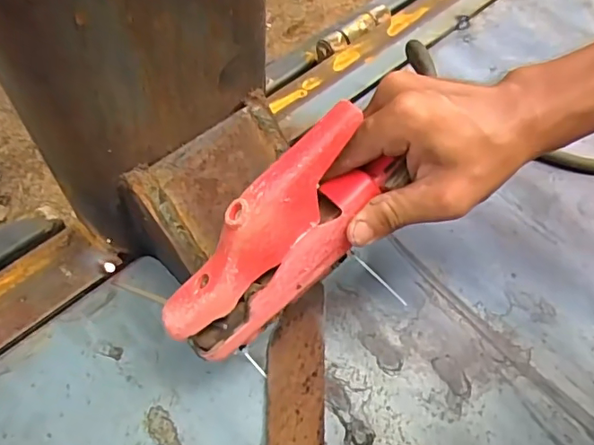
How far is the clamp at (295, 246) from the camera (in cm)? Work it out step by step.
Endpoints: (362, 118), (162, 320)
Physical size ~ 15.8 cm
Apparent size = sqrt((362 - 162)**2 + (320 - 118)**2) = 284 px
Focal length ~ 540 px
Distance from the camera = focal length * physical size / apparent size = 540 * 15.8 / 284 = 30.0 cm
